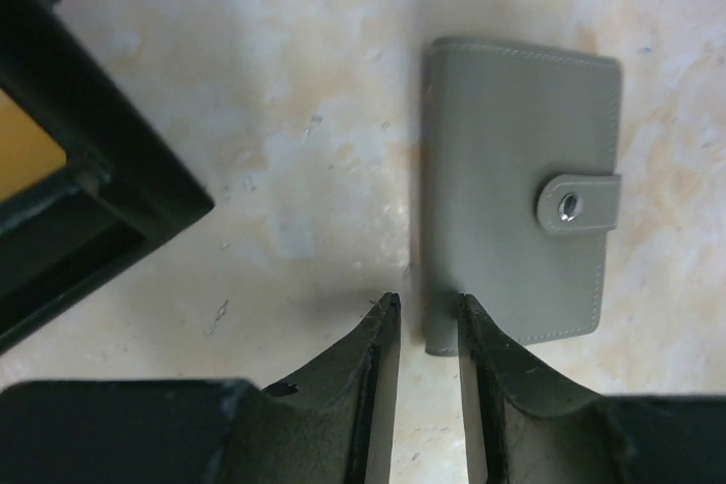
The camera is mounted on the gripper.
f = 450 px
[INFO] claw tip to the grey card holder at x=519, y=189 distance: 5.1 centimetres
